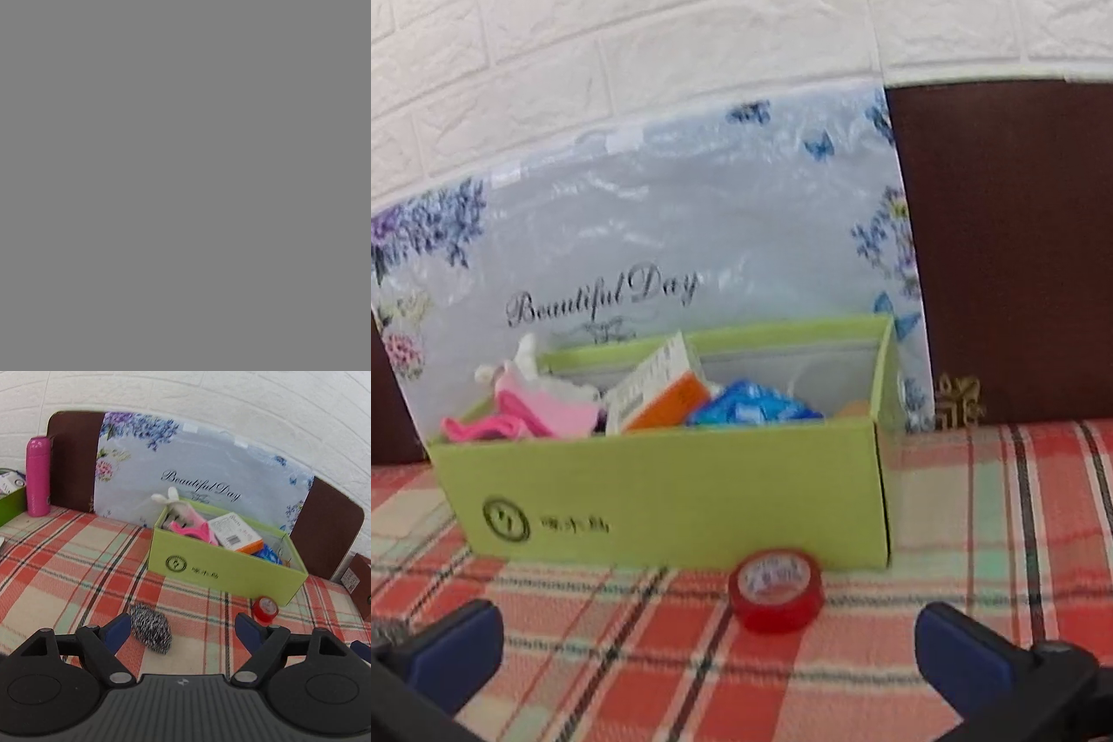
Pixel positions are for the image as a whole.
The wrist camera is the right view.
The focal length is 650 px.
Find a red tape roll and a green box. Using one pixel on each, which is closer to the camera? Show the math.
Red tape roll: pixel (775, 587), depth: about 30.9 cm
Green box: pixel (669, 493), depth: about 34.0 cm
Compare the depths: 30.9 < 34.0
Answer: red tape roll
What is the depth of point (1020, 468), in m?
0.37
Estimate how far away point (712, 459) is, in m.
0.32
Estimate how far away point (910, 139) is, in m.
0.37
